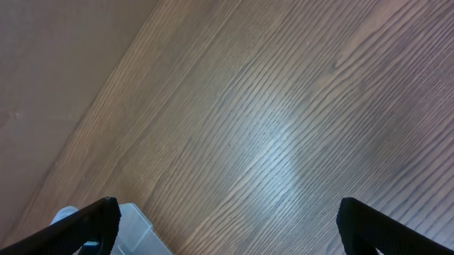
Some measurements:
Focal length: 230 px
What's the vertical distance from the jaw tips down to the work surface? 29.3 cm.
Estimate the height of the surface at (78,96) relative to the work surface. 3.3 cm.
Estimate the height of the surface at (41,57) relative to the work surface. 13.2 cm.
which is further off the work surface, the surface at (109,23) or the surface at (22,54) The surface at (22,54).
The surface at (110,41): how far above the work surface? 4.0 cm.
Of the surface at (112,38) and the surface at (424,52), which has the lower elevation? The surface at (424,52).
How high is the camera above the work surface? 38.3 cm.
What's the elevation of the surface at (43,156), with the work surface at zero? 2.7 cm.
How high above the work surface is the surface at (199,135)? 0.0 cm.
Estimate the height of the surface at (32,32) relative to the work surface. 16.0 cm.
